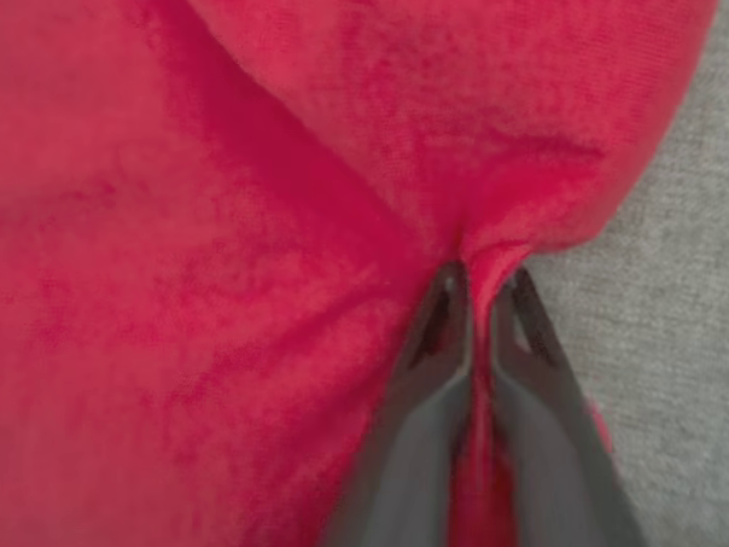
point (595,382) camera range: 9 cm
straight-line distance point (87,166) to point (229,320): 4 cm
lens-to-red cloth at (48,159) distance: 11 cm
